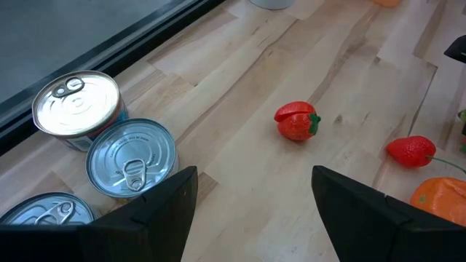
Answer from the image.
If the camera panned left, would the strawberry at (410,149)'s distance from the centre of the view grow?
Yes.
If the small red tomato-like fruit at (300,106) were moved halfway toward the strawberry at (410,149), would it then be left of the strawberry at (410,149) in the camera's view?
Yes.
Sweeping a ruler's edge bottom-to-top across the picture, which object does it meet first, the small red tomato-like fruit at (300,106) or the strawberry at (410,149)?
The strawberry.
